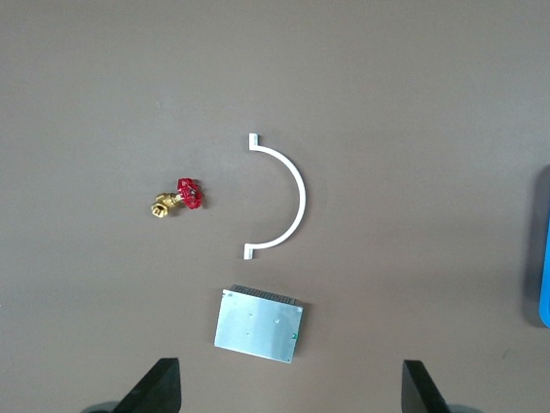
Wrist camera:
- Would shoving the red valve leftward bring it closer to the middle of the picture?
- No.
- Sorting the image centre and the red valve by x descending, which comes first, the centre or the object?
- The centre.
